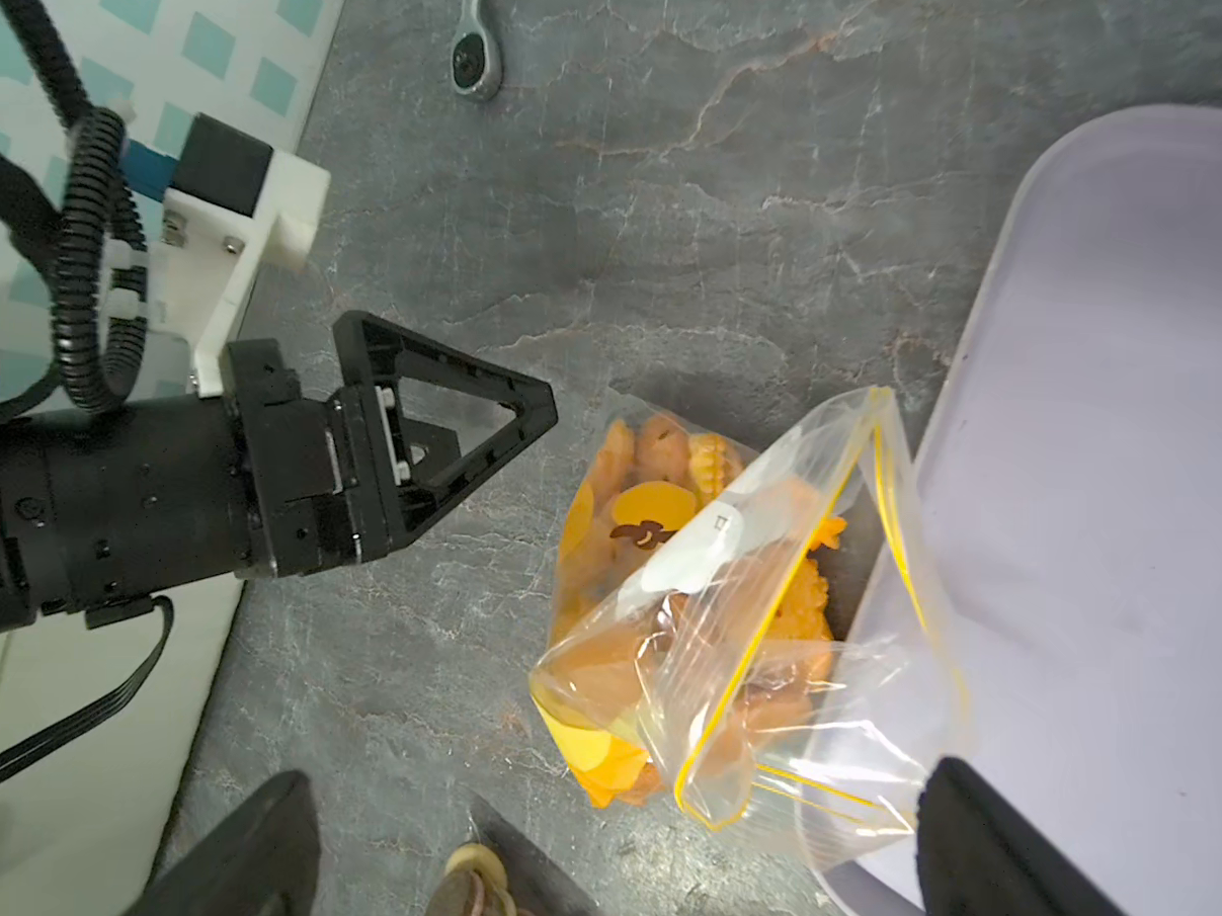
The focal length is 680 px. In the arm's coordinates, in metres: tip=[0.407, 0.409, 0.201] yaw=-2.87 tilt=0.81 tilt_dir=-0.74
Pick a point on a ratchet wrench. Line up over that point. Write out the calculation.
Ratchet wrench: pixel (471, 7)
Going straight down, the gripper lands at: (851, 676)
Gap right in the picture ≈ -0.178 m
Gap up in the picture ≈ 0.322 m
Picture right, in the arm's axes = (cos(yaw), sin(yaw)) = (cos(-2.87), sin(-2.87)) = (-0.963, -0.268)
Picture up, in the arm's axes = (-sin(yaw), cos(yaw)) = (0.268, -0.963)
Move = gap right × picture right + gap up × picture up = -0.178 × (-0.963, -0.268) + 0.322 × (0.268, -0.963) = (0.258, -0.262) m
New position = tip + move = (0.407, 0.409) + (0.258, -0.262) = (0.665, 0.147) m
Distance to move = √(0.258² + (-0.262)²) = 0.368 m
Lined up already (within 0.02 m)? 0.368 ≥ 0.02, so no
